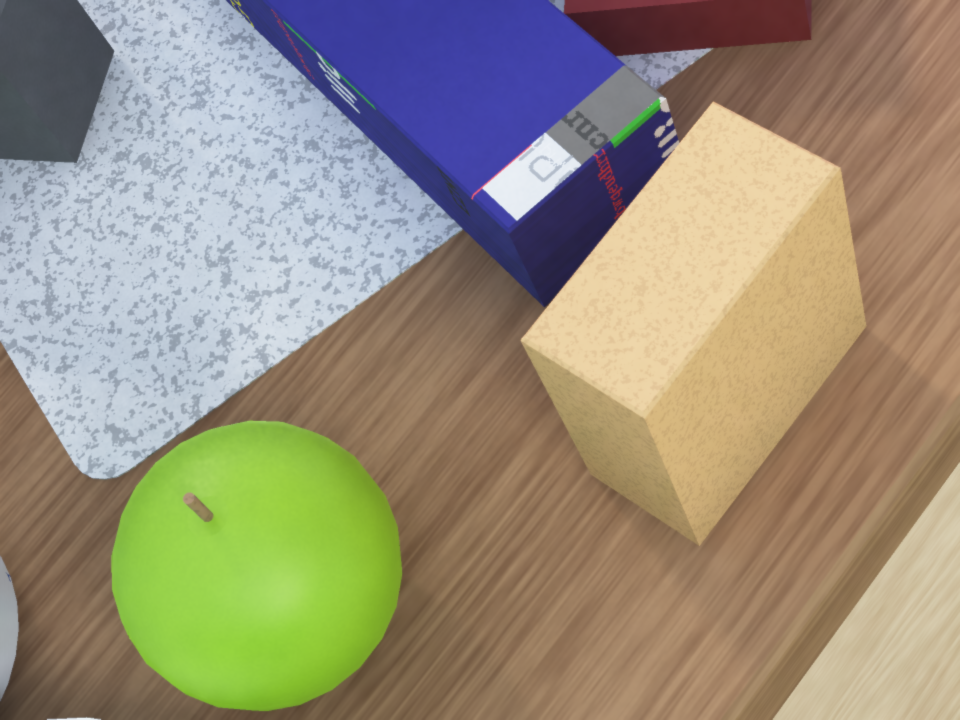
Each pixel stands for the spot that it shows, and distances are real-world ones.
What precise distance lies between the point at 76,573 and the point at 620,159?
0.164 metres

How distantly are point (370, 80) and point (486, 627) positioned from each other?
0.133 m

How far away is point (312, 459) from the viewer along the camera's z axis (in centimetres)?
39.4

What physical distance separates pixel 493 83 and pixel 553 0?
0.064m

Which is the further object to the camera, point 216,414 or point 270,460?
point 216,414

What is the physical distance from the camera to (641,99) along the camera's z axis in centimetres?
42.6

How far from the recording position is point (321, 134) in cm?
49.2

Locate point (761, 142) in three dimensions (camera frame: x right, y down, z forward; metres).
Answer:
(0.056, -0.044, 0.374)

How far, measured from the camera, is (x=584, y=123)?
42.7 centimetres

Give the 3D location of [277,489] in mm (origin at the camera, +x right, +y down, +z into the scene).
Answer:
(-42, 27, 385)

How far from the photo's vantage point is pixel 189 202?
49.3 cm

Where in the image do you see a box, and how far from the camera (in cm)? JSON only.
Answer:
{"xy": [703, 320], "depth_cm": 36.0}

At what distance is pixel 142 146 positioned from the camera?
506mm

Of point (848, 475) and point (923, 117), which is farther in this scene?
point (923, 117)

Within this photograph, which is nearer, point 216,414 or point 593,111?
point 593,111

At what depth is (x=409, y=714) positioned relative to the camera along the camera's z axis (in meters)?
0.415

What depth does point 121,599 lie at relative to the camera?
1.292 feet

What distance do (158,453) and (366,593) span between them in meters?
0.095
